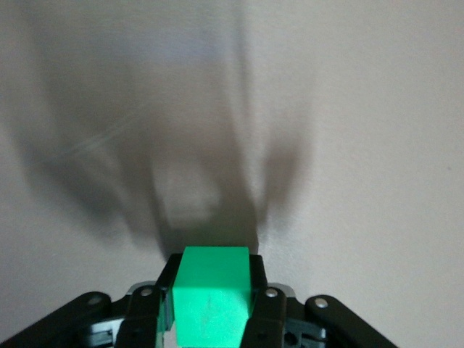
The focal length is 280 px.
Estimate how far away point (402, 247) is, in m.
0.169
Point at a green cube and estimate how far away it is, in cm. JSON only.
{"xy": [212, 290], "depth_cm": 12.0}
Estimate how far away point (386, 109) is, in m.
0.136
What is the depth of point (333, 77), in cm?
12.9
